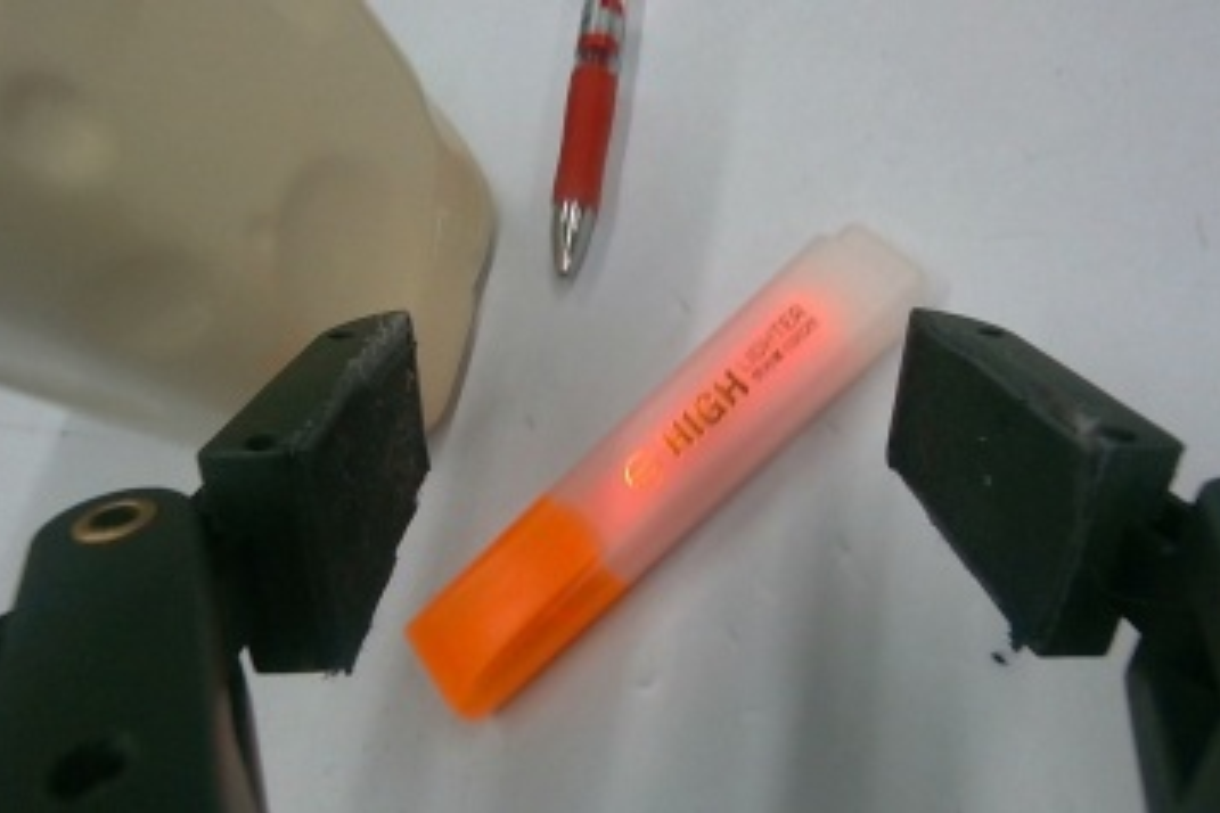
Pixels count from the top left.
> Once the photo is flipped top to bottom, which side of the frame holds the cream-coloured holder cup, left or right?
left
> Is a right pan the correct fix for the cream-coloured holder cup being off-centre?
no
